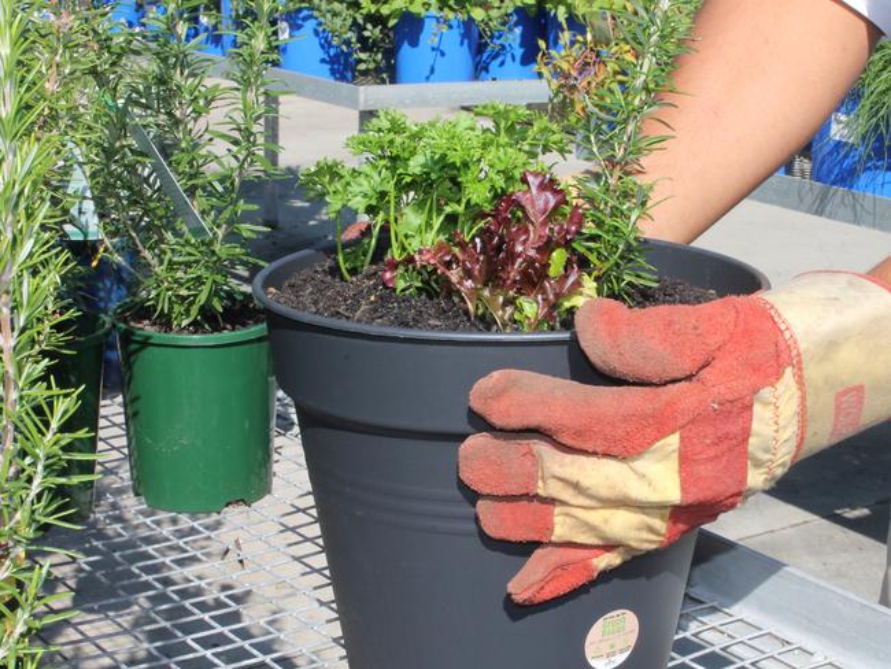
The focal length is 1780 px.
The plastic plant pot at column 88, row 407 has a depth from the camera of 144.8 centimeters.
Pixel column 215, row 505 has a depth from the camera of 147.7 centimeters.
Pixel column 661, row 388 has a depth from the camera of 91.4 centimeters.
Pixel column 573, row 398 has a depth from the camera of 91.1 centimeters.
